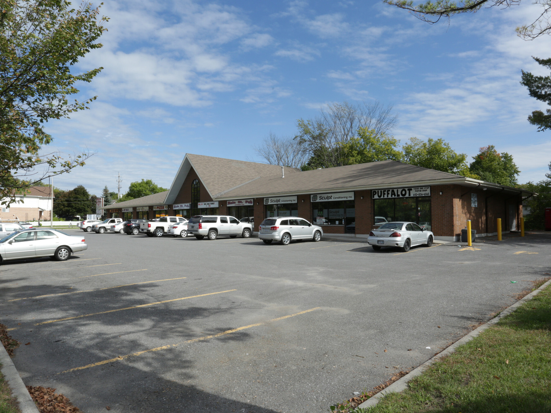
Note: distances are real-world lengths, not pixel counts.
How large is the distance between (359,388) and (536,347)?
99.9 inches

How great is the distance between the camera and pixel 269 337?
18.9 feet

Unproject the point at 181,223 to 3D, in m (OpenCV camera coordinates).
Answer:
(-8.31, 1.53, 33.46)

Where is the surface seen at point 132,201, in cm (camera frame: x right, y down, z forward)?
(-2038, -70, 5378)

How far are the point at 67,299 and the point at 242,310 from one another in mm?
4241

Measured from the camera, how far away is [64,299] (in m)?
8.50

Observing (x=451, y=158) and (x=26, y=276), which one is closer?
(x=26, y=276)

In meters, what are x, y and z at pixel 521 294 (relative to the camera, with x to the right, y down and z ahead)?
(5.38, 1.92, 8.18)

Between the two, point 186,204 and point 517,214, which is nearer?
point 517,214

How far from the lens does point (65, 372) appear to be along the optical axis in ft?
15.2

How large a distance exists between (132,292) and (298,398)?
6.46m

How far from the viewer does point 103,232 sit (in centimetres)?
4474

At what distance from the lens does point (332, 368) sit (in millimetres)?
4560

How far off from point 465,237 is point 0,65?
21.0 m

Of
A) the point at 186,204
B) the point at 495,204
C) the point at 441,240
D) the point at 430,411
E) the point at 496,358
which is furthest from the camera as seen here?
the point at 186,204

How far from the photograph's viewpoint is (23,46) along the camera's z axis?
7543 millimetres

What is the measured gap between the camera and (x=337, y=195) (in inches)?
1050

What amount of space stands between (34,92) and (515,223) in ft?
114

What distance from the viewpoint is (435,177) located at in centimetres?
2145

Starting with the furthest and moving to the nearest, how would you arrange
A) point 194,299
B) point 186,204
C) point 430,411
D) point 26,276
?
point 186,204
point 26,276
point 194,299
point 430,411

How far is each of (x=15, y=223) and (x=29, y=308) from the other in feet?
82.3

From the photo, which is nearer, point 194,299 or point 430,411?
point 430,411

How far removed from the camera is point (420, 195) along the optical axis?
2255 centimetres
